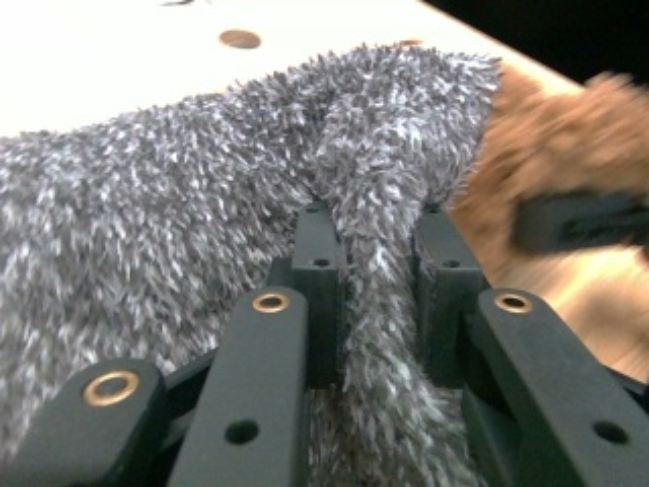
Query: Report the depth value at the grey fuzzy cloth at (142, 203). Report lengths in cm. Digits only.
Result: 12.2
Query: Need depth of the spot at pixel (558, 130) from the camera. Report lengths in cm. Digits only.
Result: 15.1
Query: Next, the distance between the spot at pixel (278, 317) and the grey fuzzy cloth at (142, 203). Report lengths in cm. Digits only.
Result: 6.9
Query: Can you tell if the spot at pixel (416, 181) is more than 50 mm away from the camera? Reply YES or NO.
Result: YES.
